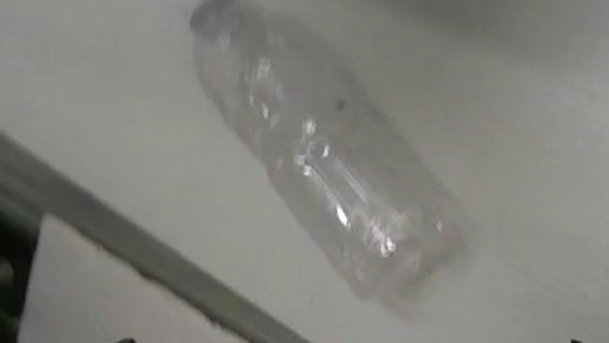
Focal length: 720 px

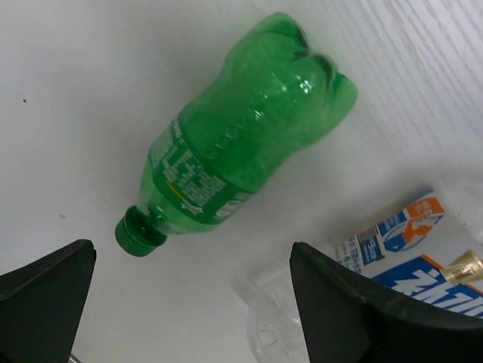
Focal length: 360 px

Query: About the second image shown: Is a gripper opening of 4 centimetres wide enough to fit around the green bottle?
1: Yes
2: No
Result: 2
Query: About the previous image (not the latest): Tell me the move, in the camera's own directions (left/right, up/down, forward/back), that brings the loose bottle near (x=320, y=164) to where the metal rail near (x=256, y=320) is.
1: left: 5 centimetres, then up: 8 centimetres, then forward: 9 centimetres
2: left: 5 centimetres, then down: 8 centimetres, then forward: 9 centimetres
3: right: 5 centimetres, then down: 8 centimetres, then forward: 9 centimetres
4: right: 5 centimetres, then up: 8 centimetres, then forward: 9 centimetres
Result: 2
